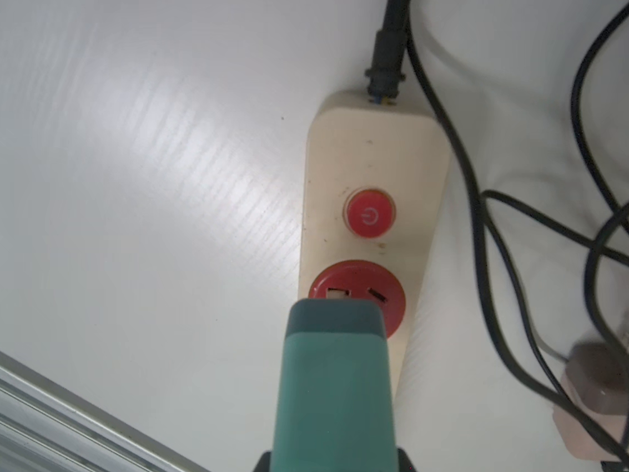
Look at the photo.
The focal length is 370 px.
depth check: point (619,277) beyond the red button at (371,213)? Yes
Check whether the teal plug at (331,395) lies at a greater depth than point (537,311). No
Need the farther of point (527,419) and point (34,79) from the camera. Point (527,419)
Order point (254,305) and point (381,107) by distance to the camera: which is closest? Point (381,107)
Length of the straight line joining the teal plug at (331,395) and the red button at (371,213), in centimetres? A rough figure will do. About 6cm
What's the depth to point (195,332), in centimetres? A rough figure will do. About 19cm
